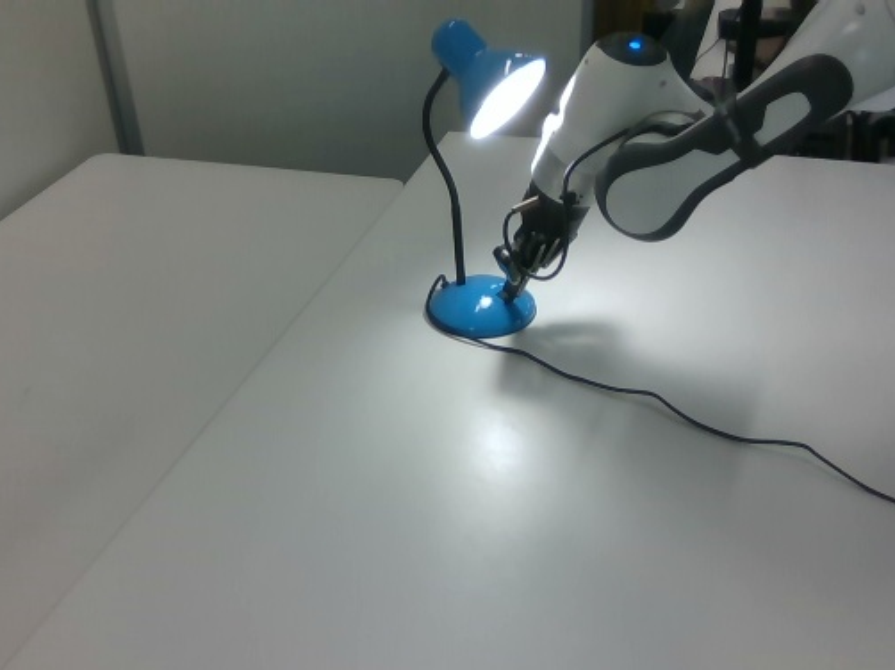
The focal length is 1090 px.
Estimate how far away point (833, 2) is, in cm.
94.7
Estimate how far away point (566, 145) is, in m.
1.157
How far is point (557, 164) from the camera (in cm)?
117.3
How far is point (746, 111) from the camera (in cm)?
97.8
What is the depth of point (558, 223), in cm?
123.2
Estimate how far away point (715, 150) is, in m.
1.005
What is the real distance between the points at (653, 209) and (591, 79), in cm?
15.6
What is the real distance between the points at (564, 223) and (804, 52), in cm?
34.2
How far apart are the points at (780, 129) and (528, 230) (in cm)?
33.9
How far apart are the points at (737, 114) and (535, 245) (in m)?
0.335
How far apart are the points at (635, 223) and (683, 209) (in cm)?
4.7
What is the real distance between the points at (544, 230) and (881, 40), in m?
0.412
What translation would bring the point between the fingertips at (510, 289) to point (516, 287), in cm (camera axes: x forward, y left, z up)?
-2.0, -0.4, 0.0
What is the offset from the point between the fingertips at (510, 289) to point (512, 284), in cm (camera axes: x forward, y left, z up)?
-2.8, 0.1, 0.3
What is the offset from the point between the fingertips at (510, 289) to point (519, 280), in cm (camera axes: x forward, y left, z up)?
-3.0, -0.7, 0.7
